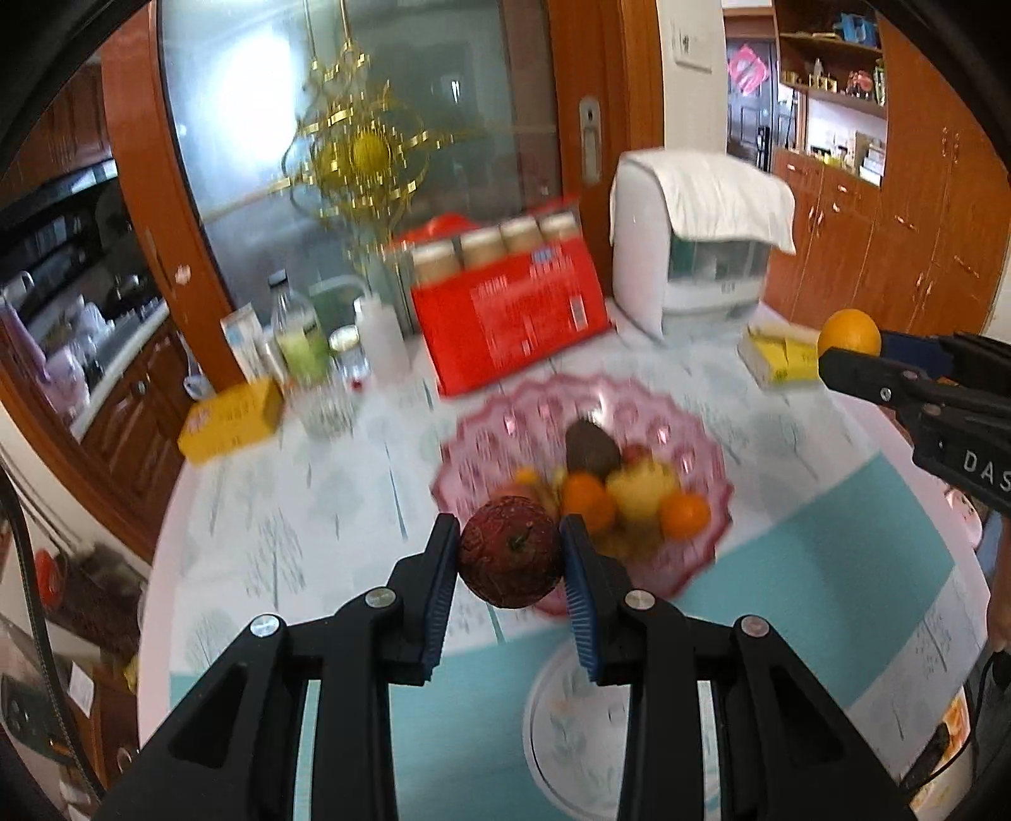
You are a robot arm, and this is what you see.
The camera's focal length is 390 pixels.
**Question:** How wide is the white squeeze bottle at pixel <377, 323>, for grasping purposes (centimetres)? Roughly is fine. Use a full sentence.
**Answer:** The white squeeze bottle at pixel <377, 323> has a width of 6 cm.

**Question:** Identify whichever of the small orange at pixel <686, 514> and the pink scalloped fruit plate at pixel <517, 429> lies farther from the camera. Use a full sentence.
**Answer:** Looking at the small orange at pixel <686, 514> and the pink scalloped fruit plate at pixel <517, 429>, the one further back is the pink scalloped fruit plate.

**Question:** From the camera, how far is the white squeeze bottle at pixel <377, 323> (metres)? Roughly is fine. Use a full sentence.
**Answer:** The distance from the camera to the white squeeze bottle at pixel <377, 323> is 0.51 m.

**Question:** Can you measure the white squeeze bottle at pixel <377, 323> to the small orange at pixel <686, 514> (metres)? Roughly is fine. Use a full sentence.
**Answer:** In the real scene, the white squeeze bottle at pixel <377, 323> and the small orange at pixel <686, 514> are separated by 0.45 m, point to point.

